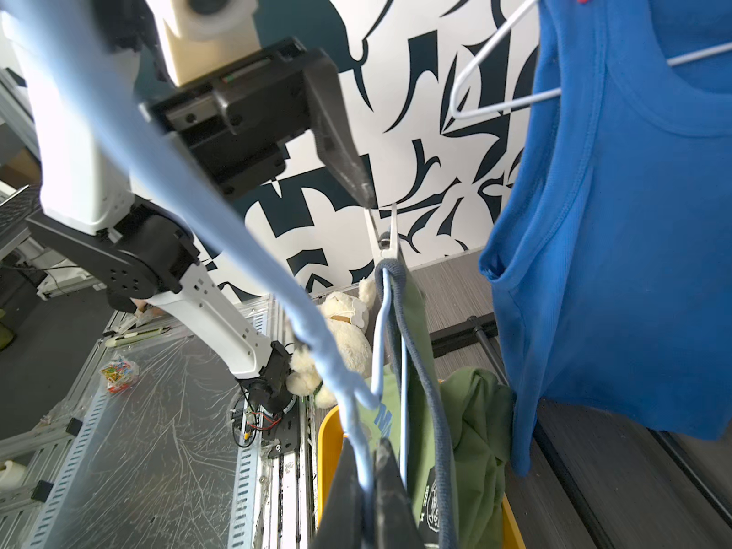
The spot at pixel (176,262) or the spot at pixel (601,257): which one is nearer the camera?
the spot at pixel (601,257)
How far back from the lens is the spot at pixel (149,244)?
~34.0 centimeters
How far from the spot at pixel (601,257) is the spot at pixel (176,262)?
~44.3 centimeters
